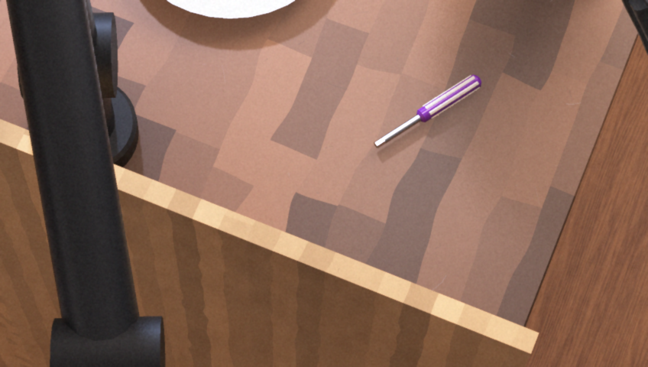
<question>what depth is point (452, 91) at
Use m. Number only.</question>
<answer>1.95</answer>
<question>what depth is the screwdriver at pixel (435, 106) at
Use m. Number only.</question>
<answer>1.94</answer>
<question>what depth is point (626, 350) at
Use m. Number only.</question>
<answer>2.71</answer>
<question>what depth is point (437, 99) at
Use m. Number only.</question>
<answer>1.94</answer>
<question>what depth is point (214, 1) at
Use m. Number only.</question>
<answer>1.98</answer>
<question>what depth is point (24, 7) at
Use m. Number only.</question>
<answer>1.46</answer>
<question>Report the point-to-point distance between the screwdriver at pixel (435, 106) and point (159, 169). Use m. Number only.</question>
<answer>0.29</answer>
